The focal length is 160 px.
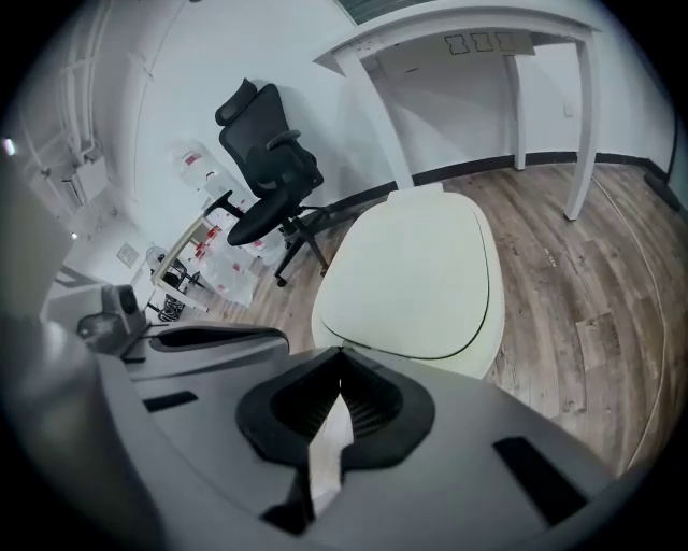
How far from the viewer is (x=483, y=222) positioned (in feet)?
0.512

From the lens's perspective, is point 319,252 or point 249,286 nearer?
point 319,252

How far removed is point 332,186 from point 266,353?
48.36 inches

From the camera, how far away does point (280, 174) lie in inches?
35.69

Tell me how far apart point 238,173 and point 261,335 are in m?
1.599

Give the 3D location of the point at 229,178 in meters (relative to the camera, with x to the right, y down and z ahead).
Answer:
(-0.995, -0.803, 1.153)

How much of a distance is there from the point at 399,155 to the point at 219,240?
162.0 centimetres

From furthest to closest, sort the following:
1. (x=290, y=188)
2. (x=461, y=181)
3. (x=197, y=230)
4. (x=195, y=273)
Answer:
(x=195, y=273)
(x=197, y=230)
(x=461, y=181)
(x=290, y=188)

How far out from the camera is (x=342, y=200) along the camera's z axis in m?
1.195

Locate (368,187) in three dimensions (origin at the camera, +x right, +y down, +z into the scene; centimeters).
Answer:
(18.6, -57.4, 106.9)

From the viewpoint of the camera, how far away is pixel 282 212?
1.992 feet

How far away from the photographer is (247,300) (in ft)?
3.806

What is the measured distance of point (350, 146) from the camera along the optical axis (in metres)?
0.867

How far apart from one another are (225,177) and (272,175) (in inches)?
25.35

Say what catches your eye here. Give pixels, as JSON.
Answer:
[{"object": "lid", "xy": [418, 271]}]

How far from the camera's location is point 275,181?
3.100ft

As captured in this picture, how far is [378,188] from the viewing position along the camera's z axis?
3.439 feet
